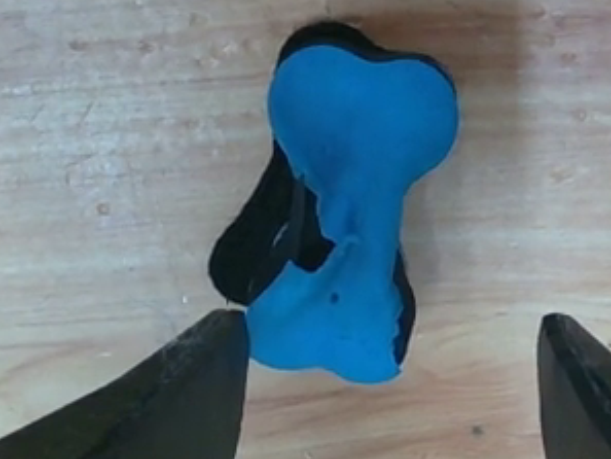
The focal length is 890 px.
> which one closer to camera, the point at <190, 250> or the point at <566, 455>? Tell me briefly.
The point at <566, 455> is the nearer one.
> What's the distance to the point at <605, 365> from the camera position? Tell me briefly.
Somewhere near 0.116m.
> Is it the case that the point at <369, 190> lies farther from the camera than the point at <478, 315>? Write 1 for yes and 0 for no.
0
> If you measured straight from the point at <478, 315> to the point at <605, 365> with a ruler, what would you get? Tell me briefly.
Estimated: 0.095m.
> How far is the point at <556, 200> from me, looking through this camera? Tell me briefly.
That's 0.196m.
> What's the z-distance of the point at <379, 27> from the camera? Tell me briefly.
I'd say 0.182m.
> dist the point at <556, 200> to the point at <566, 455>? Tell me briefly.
Somewhere around 0.090m.
